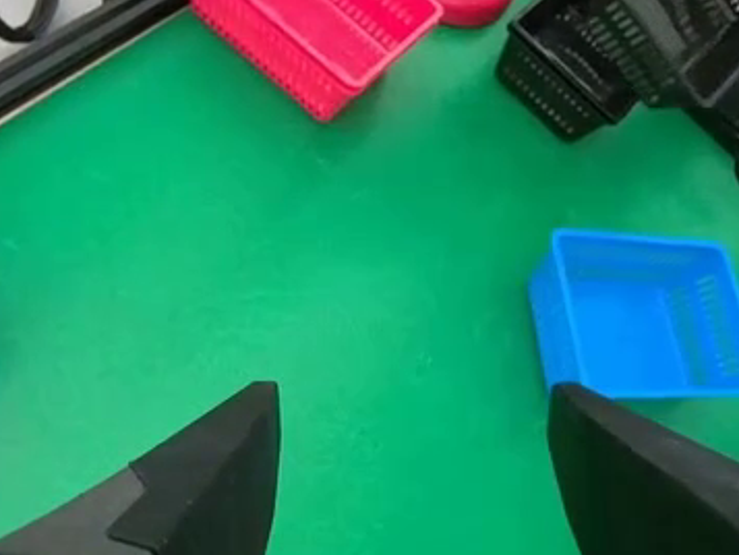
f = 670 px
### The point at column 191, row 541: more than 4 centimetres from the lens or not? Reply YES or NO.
YES.

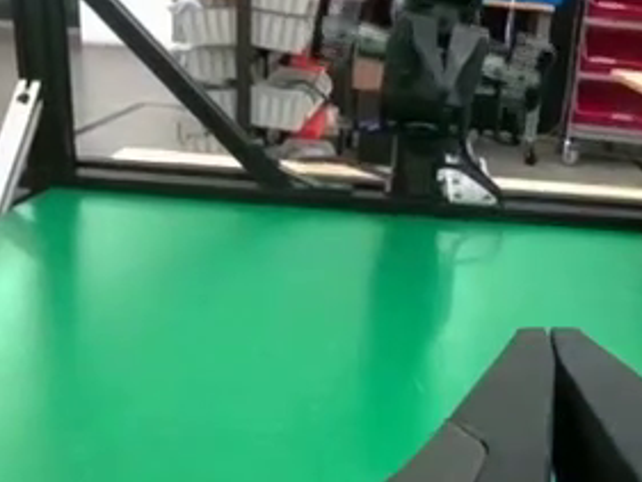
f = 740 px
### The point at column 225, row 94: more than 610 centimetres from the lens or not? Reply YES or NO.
NO.

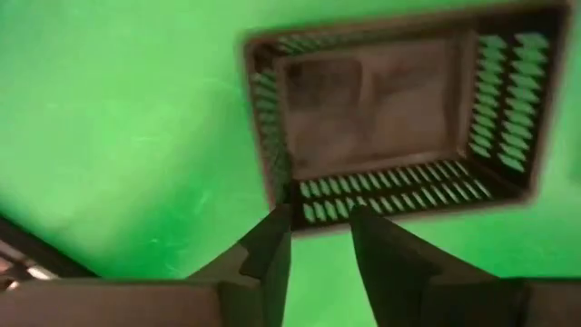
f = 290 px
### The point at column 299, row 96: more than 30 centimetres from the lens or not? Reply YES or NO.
NO.

